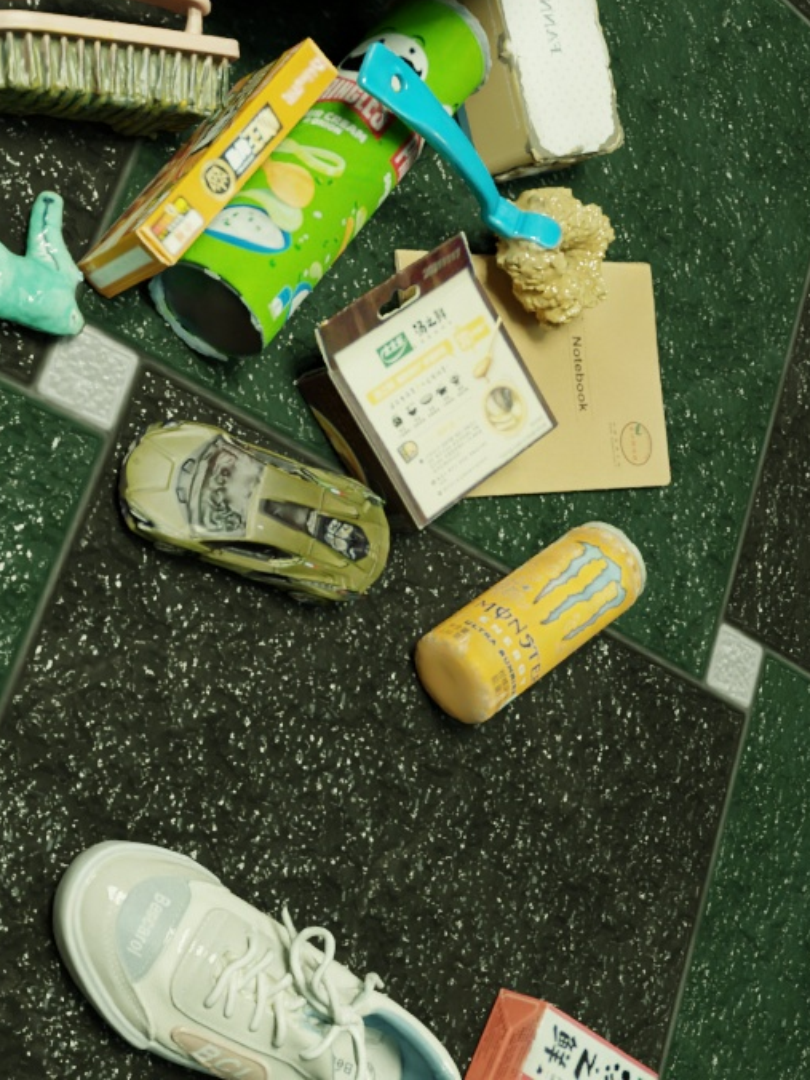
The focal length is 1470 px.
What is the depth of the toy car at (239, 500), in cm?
76.8
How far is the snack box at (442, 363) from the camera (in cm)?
81.5
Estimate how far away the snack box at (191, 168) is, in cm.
74.6
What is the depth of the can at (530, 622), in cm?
84.9
